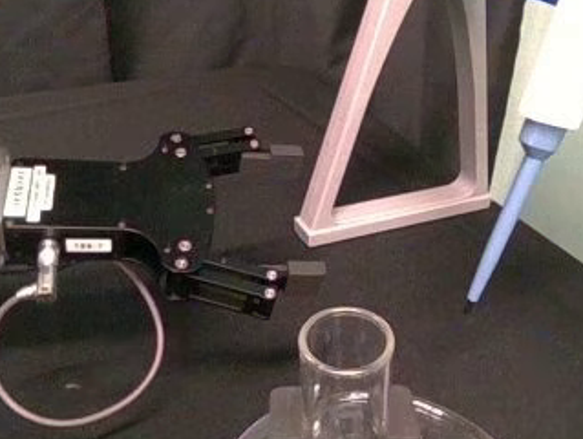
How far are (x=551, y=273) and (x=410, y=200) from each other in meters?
0.117

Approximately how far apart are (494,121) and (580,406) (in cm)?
57.0

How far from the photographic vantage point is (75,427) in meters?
0.370

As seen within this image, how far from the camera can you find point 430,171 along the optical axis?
628 millimetres

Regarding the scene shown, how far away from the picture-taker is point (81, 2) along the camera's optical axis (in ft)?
2.287

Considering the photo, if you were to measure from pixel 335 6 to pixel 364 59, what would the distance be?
36.9 cm

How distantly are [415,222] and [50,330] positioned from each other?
0.279 m

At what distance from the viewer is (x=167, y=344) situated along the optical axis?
424 millimetres

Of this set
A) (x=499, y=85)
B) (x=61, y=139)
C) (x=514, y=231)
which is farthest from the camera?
(x=499, y=85)

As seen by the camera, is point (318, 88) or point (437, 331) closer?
point (437, 331)

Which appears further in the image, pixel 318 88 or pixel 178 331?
pixel 318 88

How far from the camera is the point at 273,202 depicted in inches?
22.28

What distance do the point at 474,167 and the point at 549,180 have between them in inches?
16.11

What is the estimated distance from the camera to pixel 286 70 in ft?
2.663

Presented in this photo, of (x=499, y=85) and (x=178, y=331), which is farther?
(x=499, y=85)

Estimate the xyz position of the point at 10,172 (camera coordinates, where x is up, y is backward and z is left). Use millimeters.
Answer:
(22, -331, 131)

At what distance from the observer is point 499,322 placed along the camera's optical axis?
0.464 meters

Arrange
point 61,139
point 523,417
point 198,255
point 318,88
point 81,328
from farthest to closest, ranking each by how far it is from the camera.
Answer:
point 318,88 → point 61,139 → point 81,328 → point 523,417 → point 198,255

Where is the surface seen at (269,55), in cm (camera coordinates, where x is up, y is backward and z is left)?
(19.0, -82.5, 2.5)

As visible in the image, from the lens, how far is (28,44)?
0.698m

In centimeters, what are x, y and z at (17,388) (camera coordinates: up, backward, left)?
(-9.0, -38.7, 14.7)

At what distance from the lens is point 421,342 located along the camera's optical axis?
445 mm

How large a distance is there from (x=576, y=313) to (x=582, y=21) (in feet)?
0.787
